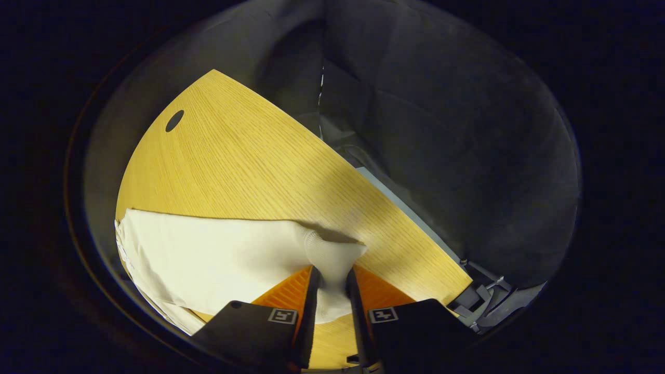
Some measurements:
Does the table at x=244, y=161 lie beyond 41 centimetres of the camera? Return a boolean.

False

what is distance of the surface at x=222, y=220 to the camera
Reply in plain English.

Around 15.2 centimetres.

What's the depth to the surface at x=229, y=162? Reply in plain English.

16.6 centimetres, roughly.

Measure the surface at x=373, y=242 to the surface at x=382, y=163, straight line. Reply in plain English.

I'd say 66.5 centimetres.

The surface at x=382, y=163 — depth? Reply in plain English.

Looks like 75.1 centimetres.

Is the surface at x=338, y=289 nearer to the camera than the surface at x=373, y=242, or the other way round? Reply in plain English.

That would be the surface at x=338, y=289.

